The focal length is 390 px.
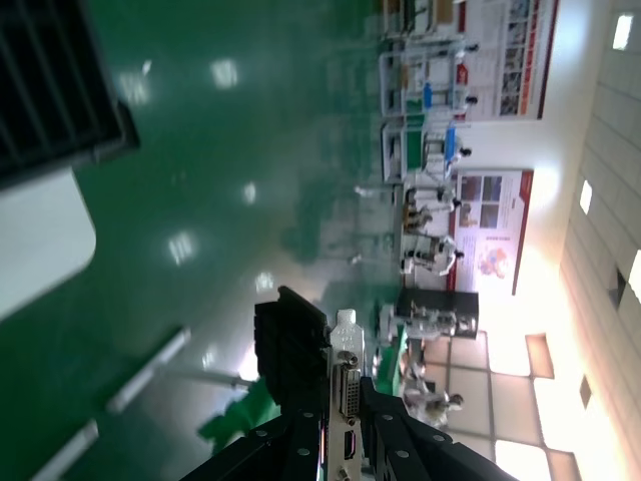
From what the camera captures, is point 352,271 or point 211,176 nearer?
point 211,176

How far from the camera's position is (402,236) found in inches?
191.16

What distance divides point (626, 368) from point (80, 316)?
22.767 ft

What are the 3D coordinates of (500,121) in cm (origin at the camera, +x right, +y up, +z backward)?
(350.6, 239.6, -770.6)

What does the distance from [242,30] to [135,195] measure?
1.387 meters

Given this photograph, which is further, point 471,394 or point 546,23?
point 471,394

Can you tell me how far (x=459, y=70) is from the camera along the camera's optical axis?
23.575ft

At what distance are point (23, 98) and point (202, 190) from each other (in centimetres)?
172.4

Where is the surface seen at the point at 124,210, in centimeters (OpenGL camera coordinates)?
(-82.0, 13.3, -161.9)

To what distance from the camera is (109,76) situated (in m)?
0.525

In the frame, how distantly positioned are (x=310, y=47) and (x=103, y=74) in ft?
11.015

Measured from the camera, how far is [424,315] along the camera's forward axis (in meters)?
7.405

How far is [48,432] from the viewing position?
4.374 feet

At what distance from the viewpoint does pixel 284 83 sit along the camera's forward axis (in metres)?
3.053

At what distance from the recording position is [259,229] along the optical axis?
2.801 metres

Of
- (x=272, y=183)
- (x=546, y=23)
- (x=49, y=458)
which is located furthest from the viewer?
(x=546, y=23)

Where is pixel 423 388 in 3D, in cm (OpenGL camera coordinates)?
(161.6, -233.5, -629.8)

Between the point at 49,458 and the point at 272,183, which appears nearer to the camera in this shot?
the point at 49,458

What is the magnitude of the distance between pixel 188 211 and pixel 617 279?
6.614 meters

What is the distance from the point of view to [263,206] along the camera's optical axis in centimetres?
283.8

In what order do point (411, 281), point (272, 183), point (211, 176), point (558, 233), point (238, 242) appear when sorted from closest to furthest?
point (211, 176) < point (238, 242) < point (272, 183) < point (558, 233) < point (411, 281)

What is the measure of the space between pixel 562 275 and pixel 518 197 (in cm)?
198.2

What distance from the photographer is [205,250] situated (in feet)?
7.163
